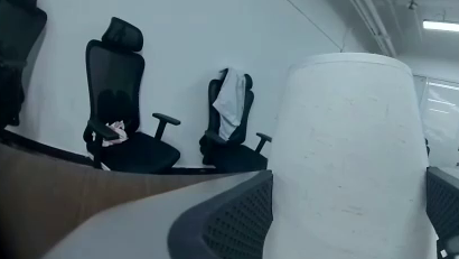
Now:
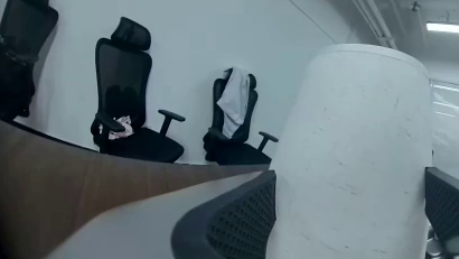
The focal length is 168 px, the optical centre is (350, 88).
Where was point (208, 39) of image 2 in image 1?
[202, 39]
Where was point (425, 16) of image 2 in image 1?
[422, 14]
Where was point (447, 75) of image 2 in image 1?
[442, 73]
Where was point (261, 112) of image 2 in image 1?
[258, 113]
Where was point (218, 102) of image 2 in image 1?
[214, 104]
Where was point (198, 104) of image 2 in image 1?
[194, 107]
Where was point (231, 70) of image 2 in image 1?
[226, 70]
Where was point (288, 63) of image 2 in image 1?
[284, 62]
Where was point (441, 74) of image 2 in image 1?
[437, 72]
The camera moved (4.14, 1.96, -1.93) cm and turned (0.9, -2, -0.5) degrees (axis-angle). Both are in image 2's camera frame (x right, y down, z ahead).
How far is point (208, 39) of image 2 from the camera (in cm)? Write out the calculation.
Match in image 1: (202, 39)
Lens distortion: too large to triangulate
Depth by eye ≈ 124.7 cm
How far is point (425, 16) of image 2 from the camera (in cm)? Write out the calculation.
Match in image 1: (422, 14)
Lens distortion: too large to triangulate
Depth by eye ≈ 339.2 cm
